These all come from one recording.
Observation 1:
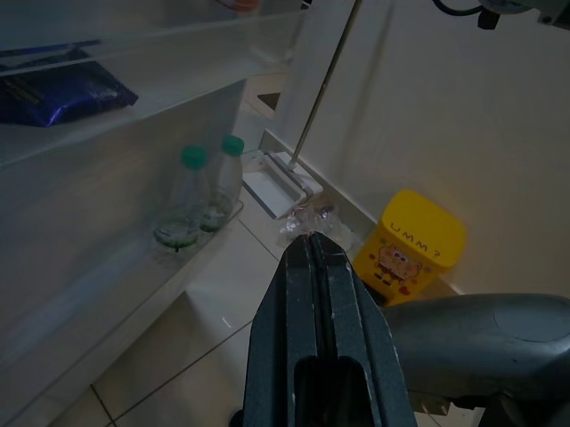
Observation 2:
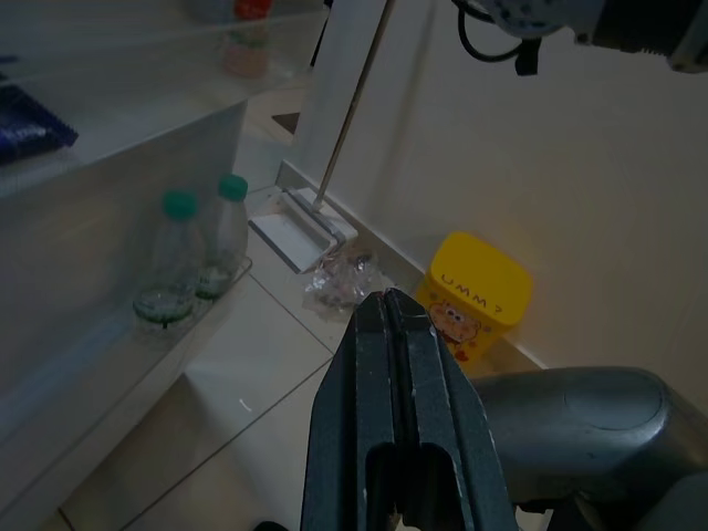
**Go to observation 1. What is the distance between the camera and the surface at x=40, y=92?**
The depth is 0.162m.

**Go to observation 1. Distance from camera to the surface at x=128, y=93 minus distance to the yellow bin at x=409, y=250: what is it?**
About -0.643m.

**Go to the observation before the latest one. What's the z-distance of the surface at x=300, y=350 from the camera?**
Roughly 0.065m.

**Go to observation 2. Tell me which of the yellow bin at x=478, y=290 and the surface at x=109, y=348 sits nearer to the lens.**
The surface at x=109, y=348 is nearer the lens.

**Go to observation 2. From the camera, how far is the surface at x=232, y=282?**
I'd say 0.466m.

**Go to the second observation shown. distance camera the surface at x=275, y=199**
Estimated at 1.087m.

